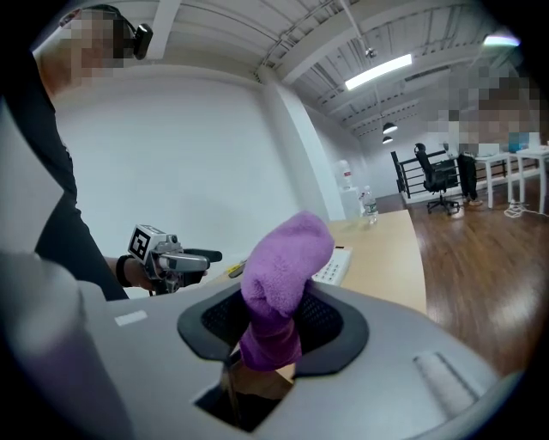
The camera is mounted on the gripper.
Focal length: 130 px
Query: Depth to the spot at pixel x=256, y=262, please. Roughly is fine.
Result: about 0.09m
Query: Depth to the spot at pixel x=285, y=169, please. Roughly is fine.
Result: about 1.44m
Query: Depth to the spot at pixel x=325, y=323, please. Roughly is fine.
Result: about 0.06m
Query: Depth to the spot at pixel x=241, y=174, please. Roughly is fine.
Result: about 1.07m
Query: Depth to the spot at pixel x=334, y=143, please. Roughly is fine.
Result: about 2.96m
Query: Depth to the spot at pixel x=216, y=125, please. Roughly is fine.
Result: about 0.96m
